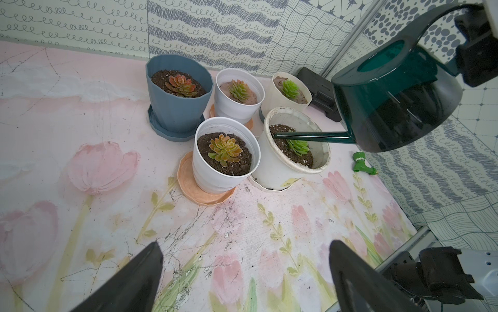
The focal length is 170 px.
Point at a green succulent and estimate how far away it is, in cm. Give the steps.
Position in the image: (298, 146)
Endpoints: (289, 146), (309, 149)
Apparent size = sqrt((309 - 289)**2 + (149 - 146)**2) = 20 px
Actual size ~ 4.8 cm
Distance = focal length * actual size / apparent size = 170 * 4.8 / 20 = 40.8 cm
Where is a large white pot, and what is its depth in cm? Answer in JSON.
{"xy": [275, 167], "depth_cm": 36.8}
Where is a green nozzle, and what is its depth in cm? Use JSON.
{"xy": [361, 162], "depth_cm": 64.7}
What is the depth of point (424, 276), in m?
0.38
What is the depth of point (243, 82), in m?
0.45
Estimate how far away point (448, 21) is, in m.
0.55
